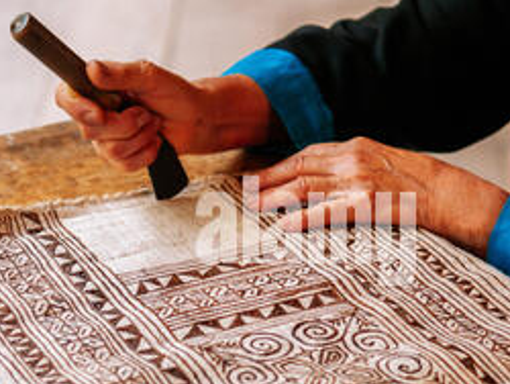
Query: From the camera's point of view, which is nearer: the beige woven fabric or the blue cuff at (290, 94)?
a. the blue cuff b. the beige woven fabric
Result: b
Query: Estimate depth: the wooden stamp tool.
a. 1.4 m b. 2.6 m
Result: a
